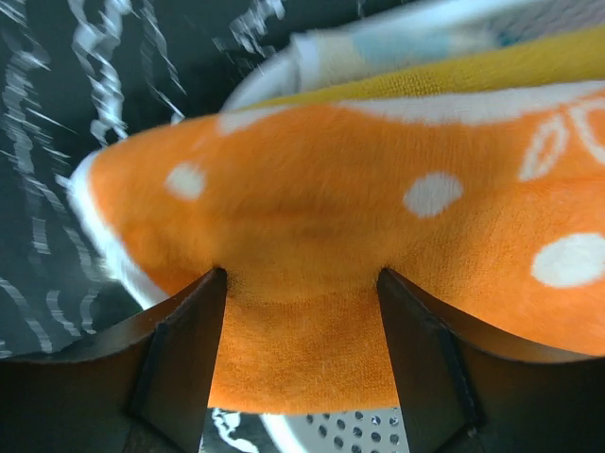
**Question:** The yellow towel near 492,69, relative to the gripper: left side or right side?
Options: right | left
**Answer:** right

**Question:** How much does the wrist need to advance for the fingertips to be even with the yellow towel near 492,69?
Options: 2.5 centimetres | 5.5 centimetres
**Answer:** 5.5 centimetres

